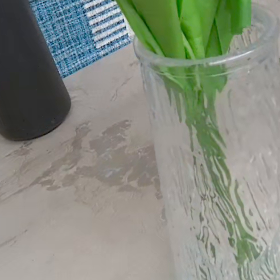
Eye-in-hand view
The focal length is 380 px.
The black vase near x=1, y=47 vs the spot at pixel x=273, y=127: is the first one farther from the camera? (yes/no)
Yes.

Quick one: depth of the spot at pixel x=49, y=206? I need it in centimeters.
Approximately 41.3 cm.

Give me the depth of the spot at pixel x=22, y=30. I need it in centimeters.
Approximately 45.3 cm.

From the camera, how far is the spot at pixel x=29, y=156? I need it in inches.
Approximately 19.2 in.

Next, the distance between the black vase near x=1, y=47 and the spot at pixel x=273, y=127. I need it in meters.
Approximately 0.359 m.

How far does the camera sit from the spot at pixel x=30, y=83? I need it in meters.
Approximately 0.477 m.

